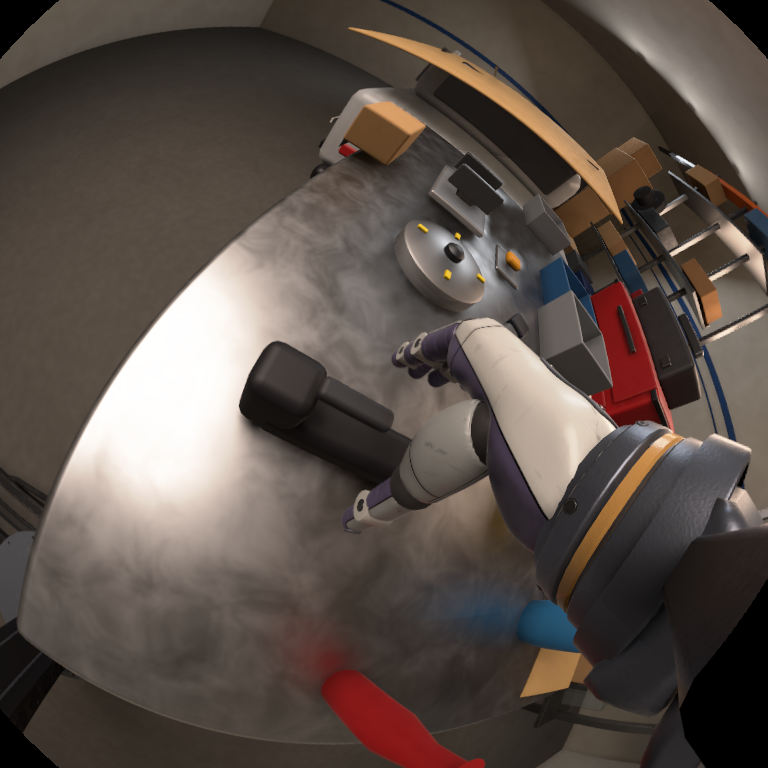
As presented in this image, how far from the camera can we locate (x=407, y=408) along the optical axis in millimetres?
358

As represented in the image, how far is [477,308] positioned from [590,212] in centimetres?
412.4

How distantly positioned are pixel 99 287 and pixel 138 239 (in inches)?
11.89

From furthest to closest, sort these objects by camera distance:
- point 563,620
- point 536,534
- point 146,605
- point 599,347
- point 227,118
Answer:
1. point 227,118
2. point 599,347
3. point 563,620
4. point 146,605
5. point 536,534

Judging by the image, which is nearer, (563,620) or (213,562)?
(213,562)

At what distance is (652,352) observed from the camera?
105.6 centimetres

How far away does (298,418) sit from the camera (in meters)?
0.204

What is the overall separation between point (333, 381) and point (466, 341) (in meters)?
0.107

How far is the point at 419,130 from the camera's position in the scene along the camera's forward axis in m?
0.470

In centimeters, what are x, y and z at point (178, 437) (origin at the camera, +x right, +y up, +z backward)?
(-17.5, -4.6, -21.5)

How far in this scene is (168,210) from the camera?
106.5 cm

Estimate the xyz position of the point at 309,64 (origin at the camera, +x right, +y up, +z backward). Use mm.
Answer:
(-1140, 4889, -2671)

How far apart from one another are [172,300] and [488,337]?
293 millimetres

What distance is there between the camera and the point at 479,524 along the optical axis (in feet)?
1.183

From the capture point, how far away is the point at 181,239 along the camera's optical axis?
1076 millimetres

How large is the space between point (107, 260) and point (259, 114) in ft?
6.199

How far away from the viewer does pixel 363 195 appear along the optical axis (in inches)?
18.25

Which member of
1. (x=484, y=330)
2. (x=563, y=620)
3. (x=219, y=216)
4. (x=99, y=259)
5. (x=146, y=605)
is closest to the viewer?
(x=484, y=330)

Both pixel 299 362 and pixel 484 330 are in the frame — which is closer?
pixel 484 330

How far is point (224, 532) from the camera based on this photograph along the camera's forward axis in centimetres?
21.0

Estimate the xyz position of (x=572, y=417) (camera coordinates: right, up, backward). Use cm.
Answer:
(5.0, -0.9, -7.0)

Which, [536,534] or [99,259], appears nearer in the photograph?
[536,534]

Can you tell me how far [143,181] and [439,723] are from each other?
2219 millimetres
